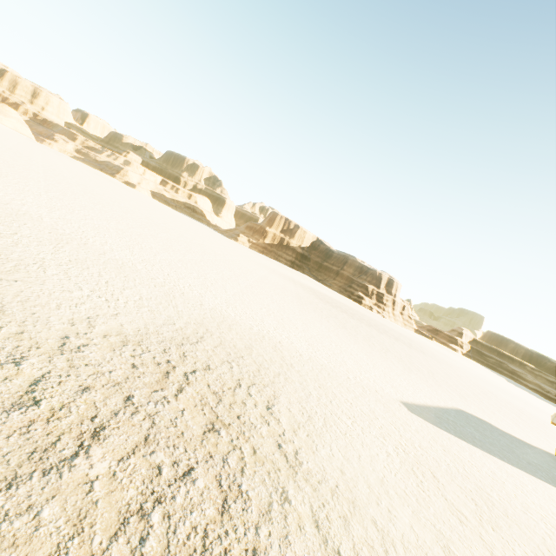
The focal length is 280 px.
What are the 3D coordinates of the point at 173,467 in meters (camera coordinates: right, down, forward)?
(-1.16, 2.10, 3.08)

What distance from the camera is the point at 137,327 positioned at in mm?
5676

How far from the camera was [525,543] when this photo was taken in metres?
5.03

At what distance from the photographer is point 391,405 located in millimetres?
8844

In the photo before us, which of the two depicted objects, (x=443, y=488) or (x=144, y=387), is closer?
(x=144, y=387)

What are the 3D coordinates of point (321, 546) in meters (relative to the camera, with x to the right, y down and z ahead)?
(0.47, 2.93, 3.04)

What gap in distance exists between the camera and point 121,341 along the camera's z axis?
4914 millimetres

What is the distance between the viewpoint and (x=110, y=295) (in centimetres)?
651

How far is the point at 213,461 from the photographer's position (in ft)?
11.2

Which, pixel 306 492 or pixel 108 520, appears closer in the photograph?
pixel 108 520

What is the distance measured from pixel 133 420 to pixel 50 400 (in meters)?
0.91

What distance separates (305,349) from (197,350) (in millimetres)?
5075

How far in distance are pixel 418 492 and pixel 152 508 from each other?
466 cm

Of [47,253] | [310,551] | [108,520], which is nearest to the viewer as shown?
[108,520]

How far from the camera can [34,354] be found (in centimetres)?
367

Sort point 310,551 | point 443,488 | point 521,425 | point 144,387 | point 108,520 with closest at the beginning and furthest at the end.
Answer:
point 108,520 < point 310,551 < point 144,387 < point 443,488 < point 521,425

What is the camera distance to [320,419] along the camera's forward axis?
18.8ft

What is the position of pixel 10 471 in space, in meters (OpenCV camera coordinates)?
(-2.23, 1.62, 2.32)

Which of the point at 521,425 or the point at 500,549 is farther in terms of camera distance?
the point at 521,425

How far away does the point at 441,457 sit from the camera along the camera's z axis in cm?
688

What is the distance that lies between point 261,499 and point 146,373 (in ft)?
8.14

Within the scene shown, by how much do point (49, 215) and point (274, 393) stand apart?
1116cm

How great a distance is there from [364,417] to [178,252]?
14065 millimetres
